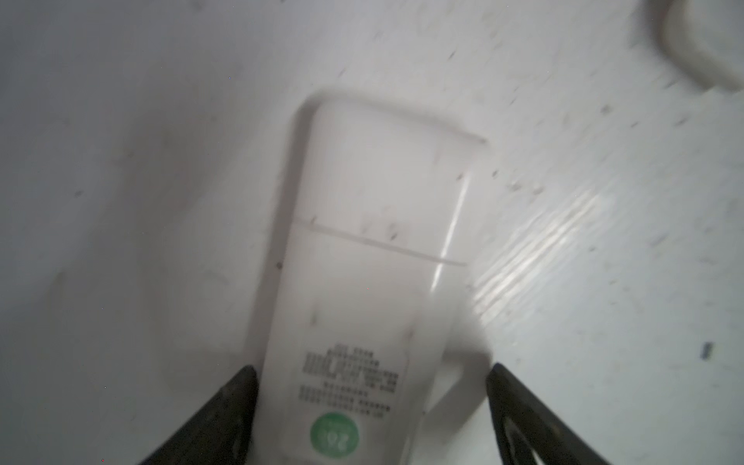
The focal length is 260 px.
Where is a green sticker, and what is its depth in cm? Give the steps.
Pixel: (334, 433)
Edge pixels: (310, 435), (358, 435)
Apparent size = 358 − 310 = 48 px
Physical size ≈ 1.5 cm
Depth = focal length × physical size / apparent size = 260 × 1.5 / 48 = 8.1 cm
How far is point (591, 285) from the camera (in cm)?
8.8
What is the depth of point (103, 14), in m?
0.084
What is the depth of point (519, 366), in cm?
9.5
